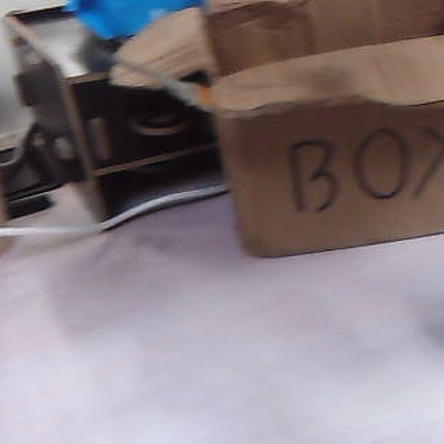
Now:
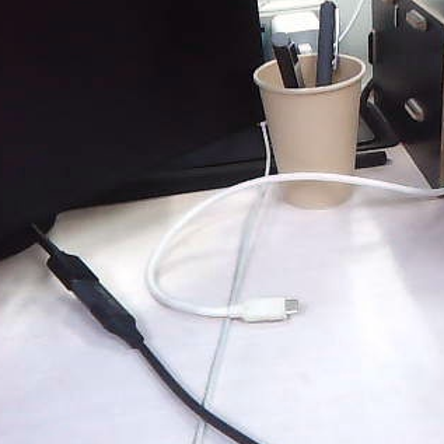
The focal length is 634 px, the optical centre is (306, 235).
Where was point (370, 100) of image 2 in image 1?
[36, 142]
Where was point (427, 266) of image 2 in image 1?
[86, 305]
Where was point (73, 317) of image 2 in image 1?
out of view
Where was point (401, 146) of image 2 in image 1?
[67, 185]
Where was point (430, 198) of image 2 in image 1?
[93, 234]
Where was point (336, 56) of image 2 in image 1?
out of view
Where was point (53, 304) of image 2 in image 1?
out of view
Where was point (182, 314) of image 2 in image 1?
out of view
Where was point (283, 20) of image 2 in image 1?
out of view
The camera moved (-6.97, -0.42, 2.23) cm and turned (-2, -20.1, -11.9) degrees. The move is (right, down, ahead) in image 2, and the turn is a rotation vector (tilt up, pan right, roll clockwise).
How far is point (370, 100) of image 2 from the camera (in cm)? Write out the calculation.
Same point in image 1: (36, 142)
Lens distortion: small
With the camera's turn undone = (36, 142) rotated by (2, 20.1, 11.9) degrees = (296, 99)
Disparity in x = 296 − 370 = -74 px
Pixels from centre = 296 − 306 = -10 px
Depth = (focal length × move right − pixels from centre × move ahead) ÷ disparity = (634 × (-6.97) − (-10) × 2.23) ÷ (-74) = (-4418.98 − (-22.3)) ÷ (-74) = -4396.68 ÷ (-74) = 59.4 cm
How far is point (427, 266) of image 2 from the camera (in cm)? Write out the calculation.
Same point in image 1: (86, 305)
Lens distortion: small
With the camera's turn undone = (86, 305) rotated by (2, 20.1, 11.9) degrees = (309, 258)
Disparity in x = 309 − 427 = -118 px
Pixels from centre = 309 − 306 = 3 px
Depth = (focal length × move right − pixels from centre × move ahead) ÷ disparity = (634 × (-6.97) − 3 × 2.23) ÷ (-118) = (-4418.98 − 6.69) ÷ (-118) = -4425.67 ÷ (-118) = 37.5 cm
